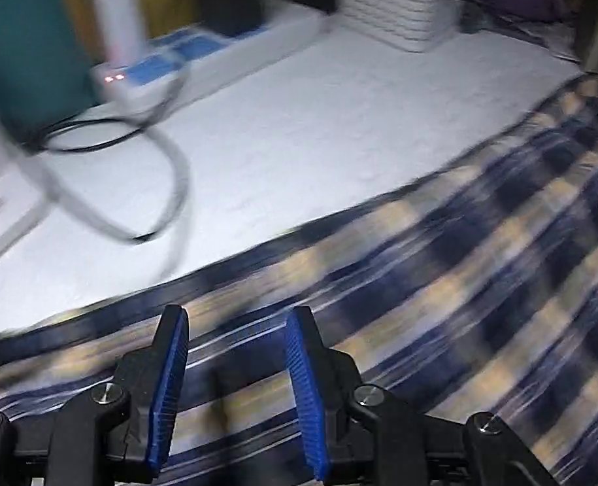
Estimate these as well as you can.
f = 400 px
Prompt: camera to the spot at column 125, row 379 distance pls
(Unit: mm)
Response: 82 mm

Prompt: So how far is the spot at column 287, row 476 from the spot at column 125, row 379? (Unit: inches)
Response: 2.9 in

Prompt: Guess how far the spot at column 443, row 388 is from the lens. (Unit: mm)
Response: 141 mm

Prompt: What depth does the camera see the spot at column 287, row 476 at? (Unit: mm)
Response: 123 mm

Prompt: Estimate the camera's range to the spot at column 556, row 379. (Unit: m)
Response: 0.140 m

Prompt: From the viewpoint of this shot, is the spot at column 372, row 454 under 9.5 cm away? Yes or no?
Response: Yes

